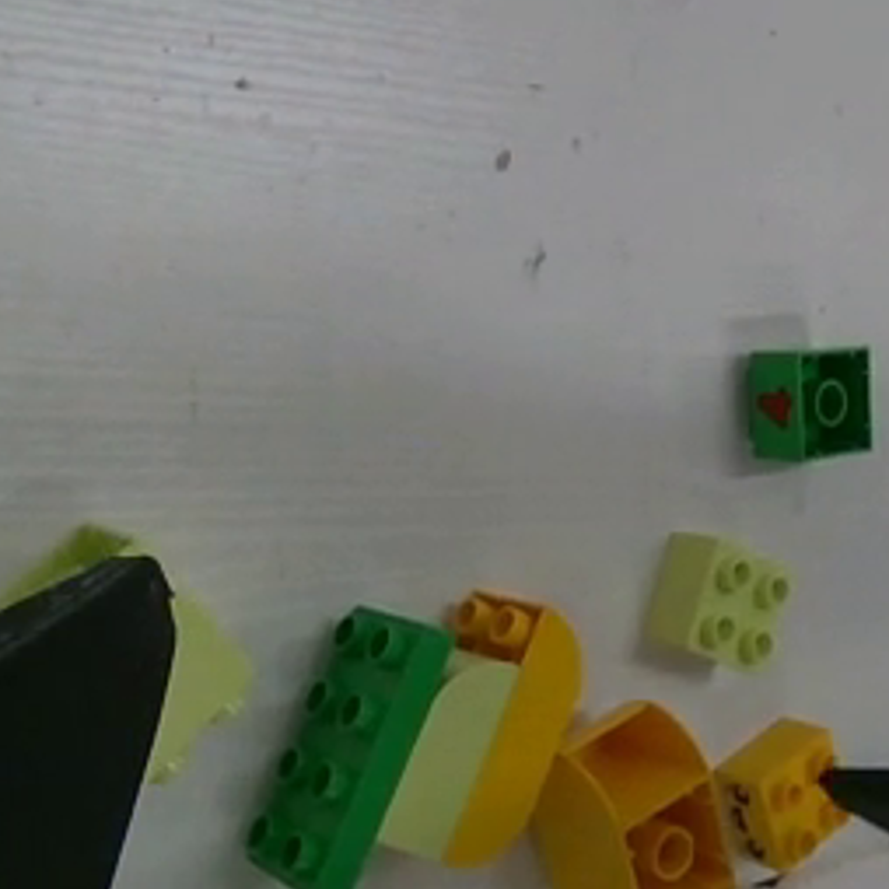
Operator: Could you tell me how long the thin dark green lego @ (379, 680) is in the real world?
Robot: 6.0 centimetres.
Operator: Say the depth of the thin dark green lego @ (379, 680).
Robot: 30.2 centimetres.
